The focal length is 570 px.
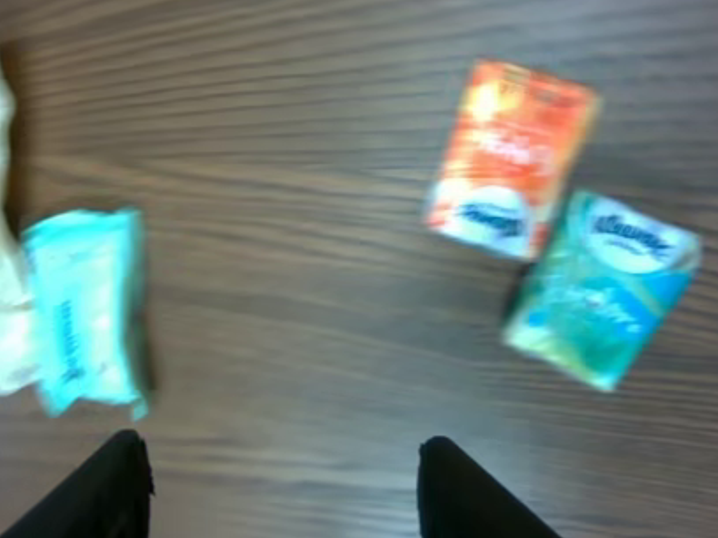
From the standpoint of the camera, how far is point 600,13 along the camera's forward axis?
0.830 ft

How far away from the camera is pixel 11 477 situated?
398 millimetres

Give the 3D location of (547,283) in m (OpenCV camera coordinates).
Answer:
(0.079, 0.006, 0.253)

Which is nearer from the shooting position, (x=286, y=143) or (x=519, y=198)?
(x=519, y=198)

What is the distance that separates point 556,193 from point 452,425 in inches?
5.26

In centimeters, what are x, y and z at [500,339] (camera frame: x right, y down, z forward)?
(6.9, 3.5, 29.2)

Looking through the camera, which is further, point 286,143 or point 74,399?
point 74,399

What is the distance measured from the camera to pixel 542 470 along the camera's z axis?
0.986 ft

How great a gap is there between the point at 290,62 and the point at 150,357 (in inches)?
7.67

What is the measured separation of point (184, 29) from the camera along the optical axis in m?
0.297

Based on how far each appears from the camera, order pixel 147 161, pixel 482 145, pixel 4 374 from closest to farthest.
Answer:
pixel 482 145, pixel 147 161, pixel 4 374

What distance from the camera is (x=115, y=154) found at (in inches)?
12.71

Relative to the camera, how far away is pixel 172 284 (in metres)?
0.331

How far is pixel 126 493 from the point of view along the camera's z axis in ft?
0.260

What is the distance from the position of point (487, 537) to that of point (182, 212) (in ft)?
0.939

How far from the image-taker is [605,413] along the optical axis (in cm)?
28.7

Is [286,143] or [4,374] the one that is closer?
[286,143]

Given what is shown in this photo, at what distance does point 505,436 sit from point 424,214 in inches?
4.74

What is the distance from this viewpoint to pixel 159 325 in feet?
1.113

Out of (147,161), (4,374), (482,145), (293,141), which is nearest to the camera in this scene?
(482,145)

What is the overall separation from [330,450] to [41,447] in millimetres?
216

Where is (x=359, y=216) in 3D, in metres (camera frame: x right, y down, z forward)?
(-0.001, -0.027, 0.296)

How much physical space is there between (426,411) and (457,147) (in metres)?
0.140
